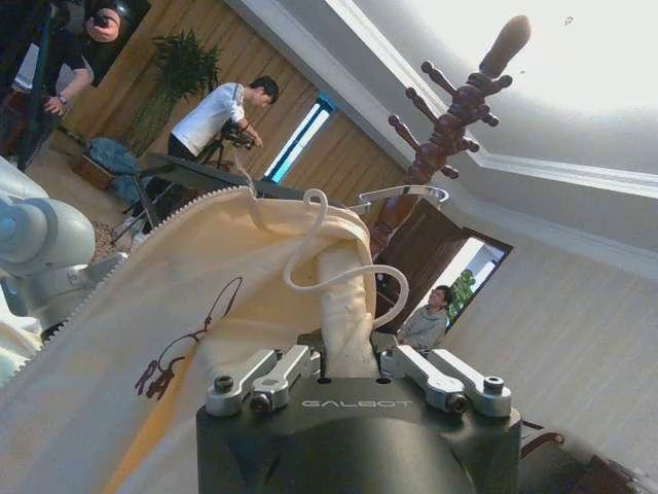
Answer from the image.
1. What distance is point (477,223) from the camera at?
a. 2.94m b. 5.30m c. 1.63m d. 0.90m
b
2. What distance is point (645,266) from the camera at?
a. 2.10m b. 1.29m c. 3.42m d. 0.79m
c
3. What distance is point (495,139) from the camera at?
a. 7.63m b. 3.76m c. 31.49m d. 15.50m
b
4. What distance is point (238,56) from the camera at?
a. 16.40m b. 8.77m c. 4.69m
c
5. What distance is point (593,426) from the camera at?
a. 0.51m b. 1.70m c. 0.93m d. 3.10m
d
6. What distance is point (629,35) from the camera at?
a. 3.80m b. 1.88m c. 5.41m d. 2.68m
b
7. how far away is point (563,404) from the camera in this shot
a. 3.34m b. 1.61m
a
